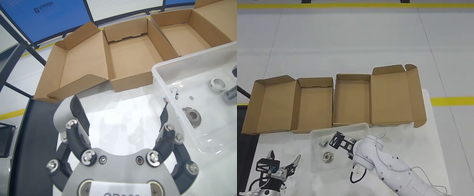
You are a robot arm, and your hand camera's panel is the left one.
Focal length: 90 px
> In this image, which is closer: the bin wall seen at [162, 82] or the spot at [50, 13]?
Should be the bin wall seen at [162, 82].
> ok so the spot at [209, 75] and the spot at [176, 32], which one is further away from the camera in this shot
The spot at [176, 32] lies farther out.
> Tell me the distance from the viewpoint to the spot at [102, 59].
Maybe 300mm.
> At what distance from the camera does the spot at [193, 136] appear?
The depth is 138mm.
